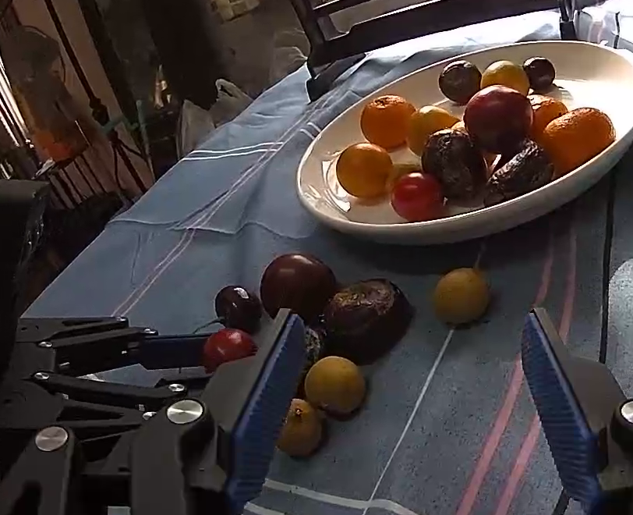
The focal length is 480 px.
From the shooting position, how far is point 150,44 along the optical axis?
1.63 meters

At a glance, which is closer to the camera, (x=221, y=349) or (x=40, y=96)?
(x=221, y=349)

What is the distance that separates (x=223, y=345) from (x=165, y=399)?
0.174ft

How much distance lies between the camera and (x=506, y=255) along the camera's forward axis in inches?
9.20

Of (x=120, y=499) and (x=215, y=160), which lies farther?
(x=215, y=160)

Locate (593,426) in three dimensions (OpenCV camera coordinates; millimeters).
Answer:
(47, 32, 71)

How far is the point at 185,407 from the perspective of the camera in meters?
0.09

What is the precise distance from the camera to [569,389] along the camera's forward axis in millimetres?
81

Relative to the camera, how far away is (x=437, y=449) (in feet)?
0.55

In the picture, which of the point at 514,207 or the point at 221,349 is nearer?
the point at 514,207

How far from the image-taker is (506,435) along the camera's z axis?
158mm

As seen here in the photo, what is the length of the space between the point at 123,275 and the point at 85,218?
3.05 meters

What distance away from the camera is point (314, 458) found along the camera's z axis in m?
0.19

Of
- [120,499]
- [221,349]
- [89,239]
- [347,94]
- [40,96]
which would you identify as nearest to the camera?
[120,499]

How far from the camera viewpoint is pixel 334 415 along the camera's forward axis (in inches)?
8.09

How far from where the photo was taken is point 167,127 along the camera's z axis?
1.85 meters

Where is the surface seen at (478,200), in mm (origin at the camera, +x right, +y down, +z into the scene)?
(92, -32, 263)

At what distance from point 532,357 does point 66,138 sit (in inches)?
119.95

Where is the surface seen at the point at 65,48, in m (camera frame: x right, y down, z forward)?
(-1.288, -0.947, 1.977)

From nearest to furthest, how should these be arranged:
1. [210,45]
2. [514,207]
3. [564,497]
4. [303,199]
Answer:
[564,497] < [514,207] < [303,199] < [210,45]

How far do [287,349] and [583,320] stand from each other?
0.14 meters

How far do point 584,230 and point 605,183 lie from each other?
0.04 meters

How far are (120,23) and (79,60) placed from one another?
0.48 metres
